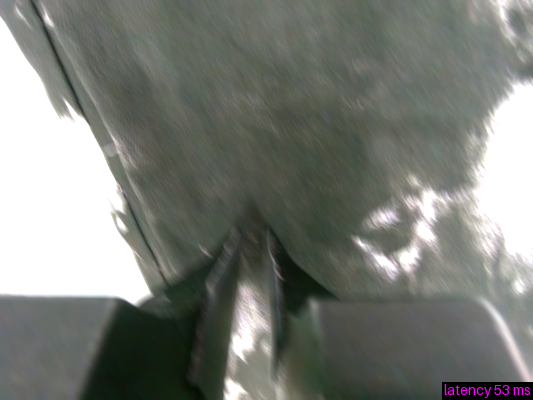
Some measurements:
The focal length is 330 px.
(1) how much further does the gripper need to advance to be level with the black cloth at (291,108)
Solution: 0.9 centimeters
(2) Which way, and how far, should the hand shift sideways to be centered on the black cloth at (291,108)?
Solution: right: 1.4 centimeters
